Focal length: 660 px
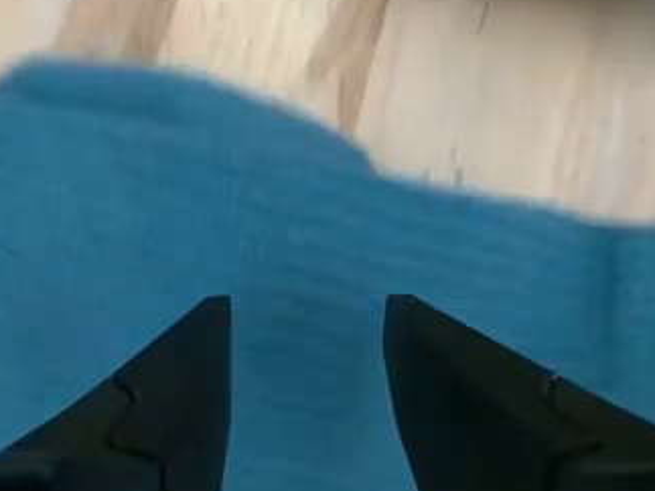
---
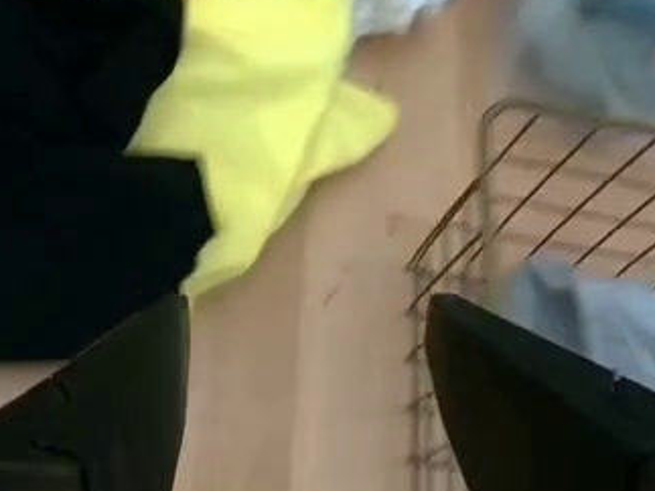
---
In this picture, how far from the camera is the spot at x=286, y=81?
317 mm

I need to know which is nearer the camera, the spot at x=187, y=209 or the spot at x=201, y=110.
the spot at x=187, y=209

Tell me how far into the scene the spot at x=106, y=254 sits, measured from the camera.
255 mm

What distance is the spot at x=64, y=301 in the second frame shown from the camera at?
259 mm

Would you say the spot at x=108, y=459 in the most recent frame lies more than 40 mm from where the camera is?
yep

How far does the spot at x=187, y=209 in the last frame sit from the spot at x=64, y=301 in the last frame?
65 mm

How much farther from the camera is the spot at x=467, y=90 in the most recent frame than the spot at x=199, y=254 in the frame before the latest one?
308 mm

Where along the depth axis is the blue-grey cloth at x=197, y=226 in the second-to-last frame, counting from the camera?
132 mm

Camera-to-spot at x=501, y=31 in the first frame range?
157 mm

